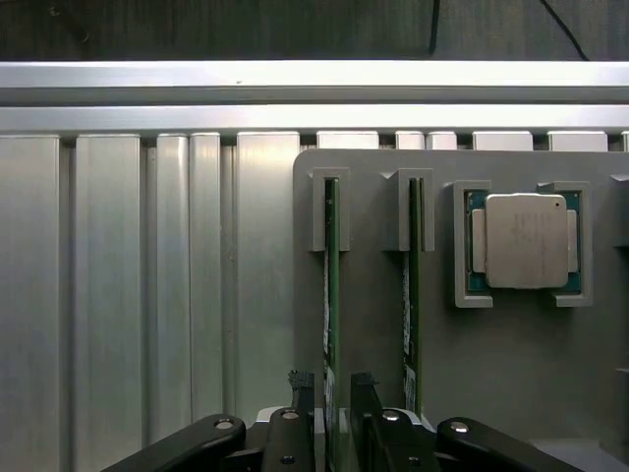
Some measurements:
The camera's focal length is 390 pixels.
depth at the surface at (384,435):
9.6 centimetres
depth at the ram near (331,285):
16.3 centimetres
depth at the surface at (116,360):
18.7 centimetres
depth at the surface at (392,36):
105.9 centimetres
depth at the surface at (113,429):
18.6 centimetres
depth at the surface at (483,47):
107.3 centimetres
